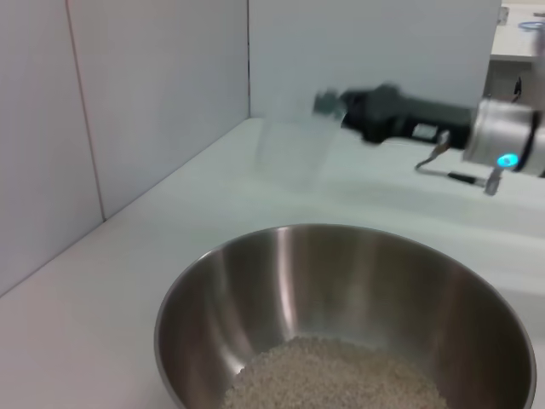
Distance of pixel (x=328, y=39) from the lens? Use cm. Roughly is fine. Format: JSON
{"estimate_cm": 82}

farther from camera: pixel (x=216, y=355) or pixel (x=194, y=40)? Format: JSON
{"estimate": "pixel (x=194, y=40)"}

Need depth of pixel (x=174, y=108) from the camera. Use cm. Roughly is fine. Format: JSON
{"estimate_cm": 68}

What is the Euclidean distance between pixel (x=524, y=199) and the bowl at (x=281, y=273)? Use cm. Roughly is fine. Format: JSON
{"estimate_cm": 38}

Between pixel (x=43, y=163) and pixel (x=176, y=25), which is further from where the shot was taken? Format: JSON
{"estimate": "pixel (x=176, y=25)"}

which one is more distant the bowl at (x=281, y=273) or pixel (x=524, y=199)
Format: JSON
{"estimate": "pixel (x=524, y=199)"}

Distance from pixel (x=176, y=25) to pixel (x=216, y=355)? Use cm. Roughly is fine. Format: JSON
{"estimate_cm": 44}

